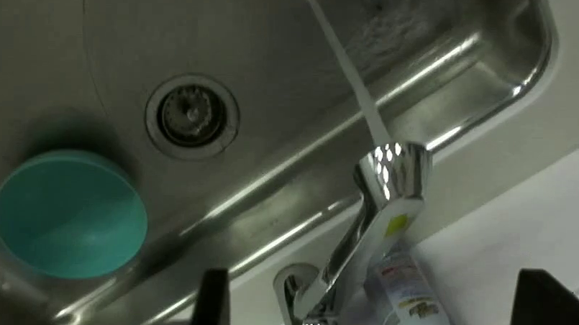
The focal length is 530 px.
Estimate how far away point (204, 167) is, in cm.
69.2
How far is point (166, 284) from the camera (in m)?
0.689
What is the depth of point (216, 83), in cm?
63.1
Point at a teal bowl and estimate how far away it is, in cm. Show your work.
Pixel: (70, 218)
Opposite edges: (12, 253), (127, 179)
Size in pixels = √((127 − 12)² + (253 − 179)²) = 137 px
True size ≈ 16.9 cm
Distance from the camera = focal length × true size ÷ size in pixels = 530 × 16.9 ÷ 137 = 65.4 cm
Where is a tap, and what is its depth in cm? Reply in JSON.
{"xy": [313, 290], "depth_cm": 51.1}
